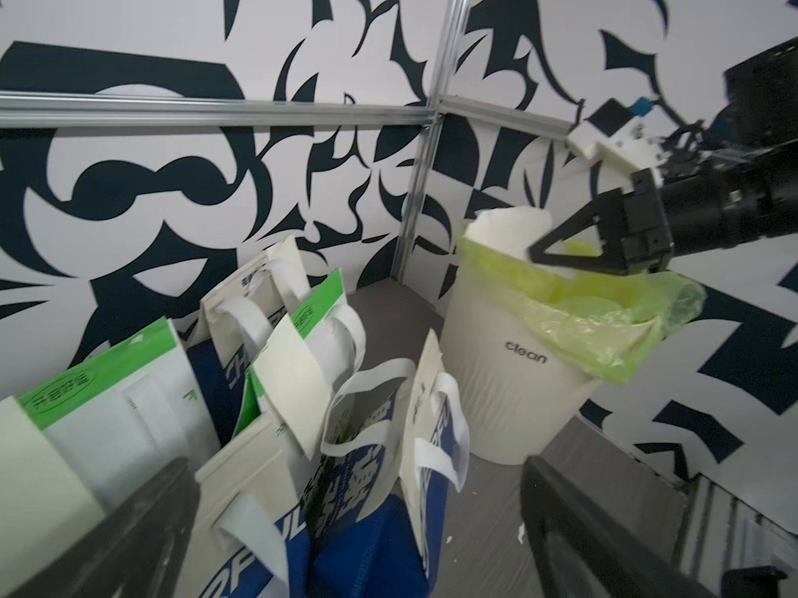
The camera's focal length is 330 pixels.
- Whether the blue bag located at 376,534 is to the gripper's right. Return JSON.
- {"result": true}
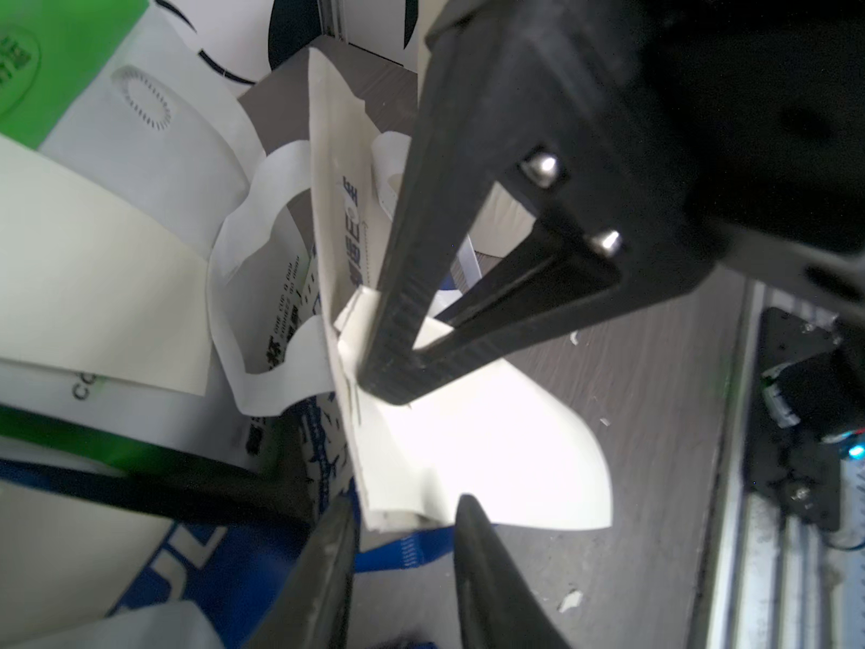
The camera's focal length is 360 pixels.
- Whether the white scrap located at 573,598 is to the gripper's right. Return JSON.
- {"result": true}
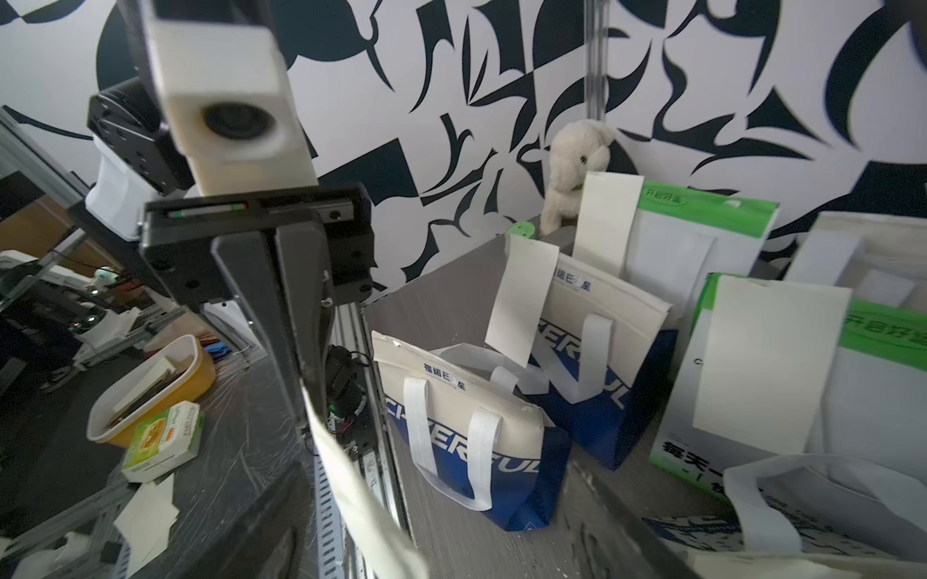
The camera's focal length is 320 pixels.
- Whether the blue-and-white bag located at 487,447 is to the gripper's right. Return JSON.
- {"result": true}
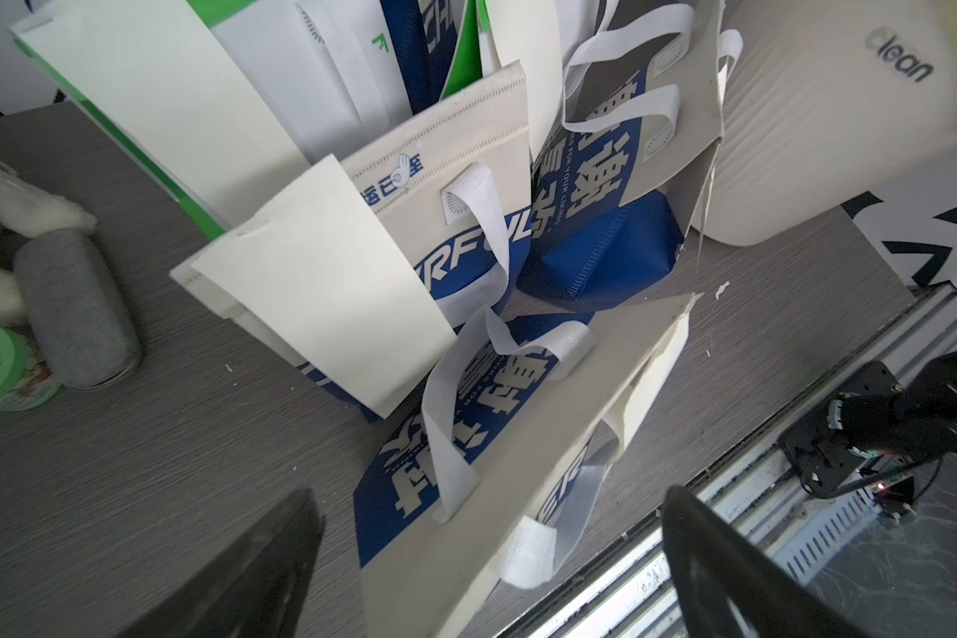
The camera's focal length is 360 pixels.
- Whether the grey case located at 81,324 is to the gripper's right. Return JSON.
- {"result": false}
